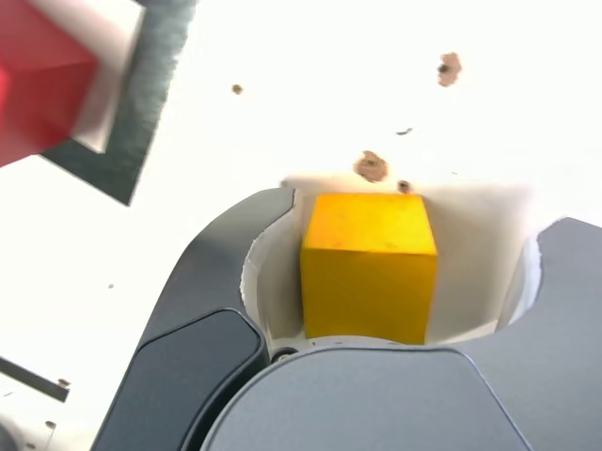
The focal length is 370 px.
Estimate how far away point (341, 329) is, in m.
0.12
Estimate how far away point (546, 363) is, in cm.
5.6
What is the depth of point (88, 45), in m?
0.13
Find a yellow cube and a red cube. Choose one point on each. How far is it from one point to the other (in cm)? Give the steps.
Yellow cube: at (368, 265), depth ≈ 10.8 cm
Red cube: at (37, 88), depth ≈ 11.4 cm
Difference in the image plane ≈ 11.6 cm
Depth difference = 11.4 − 10.8 = 0.6 cm
Total distance = √(difference in the image plane² + depth difference²) = √(11.6² + 0.6²) = 11.6 cm
